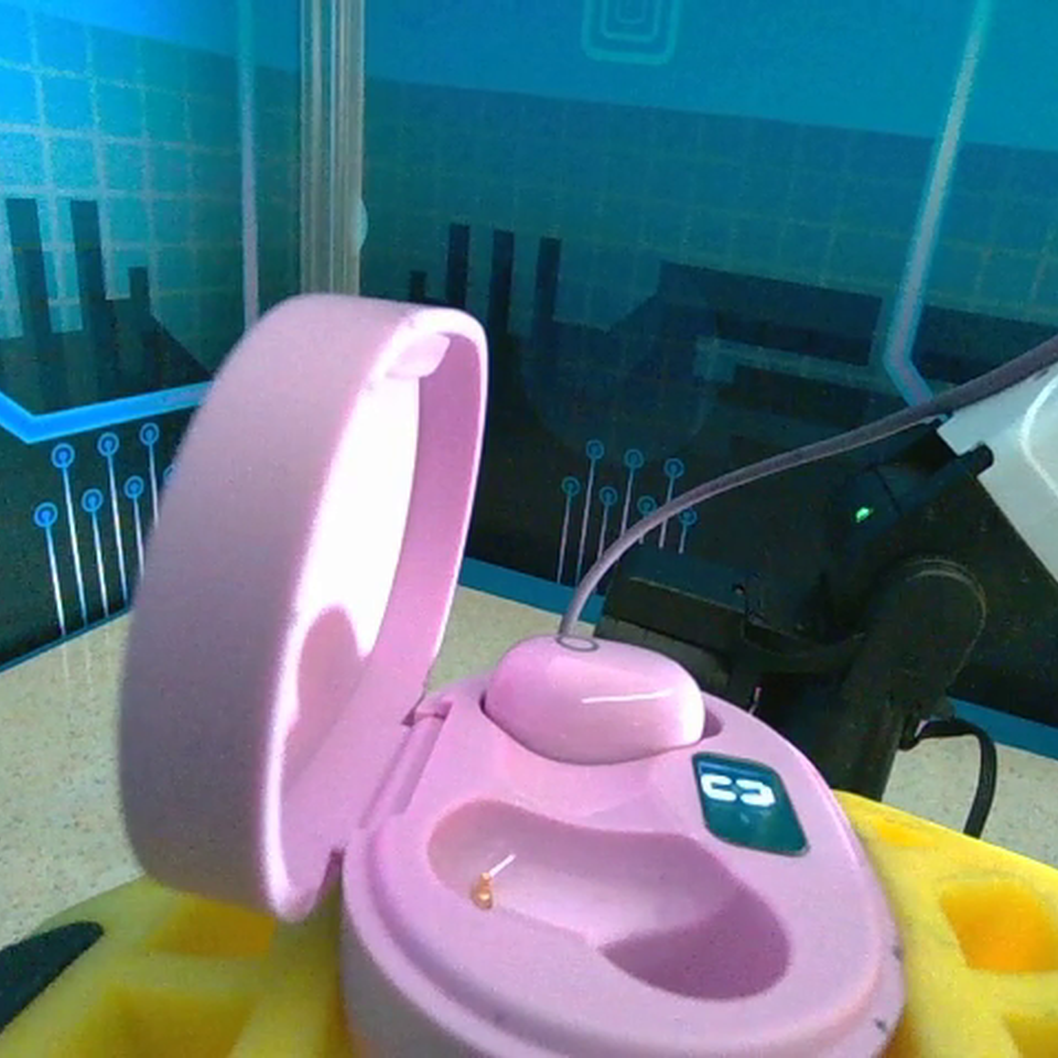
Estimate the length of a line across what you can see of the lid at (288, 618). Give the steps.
Physical span ~ 4.6 cm
Endpoints: (215, 897), (372, 300)
Span in pixels = sqrt((372 - 215)**2 + (897 - 300)**2) = 617 px
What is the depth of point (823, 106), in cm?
60.6
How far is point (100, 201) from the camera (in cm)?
57.7
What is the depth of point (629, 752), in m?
0.091
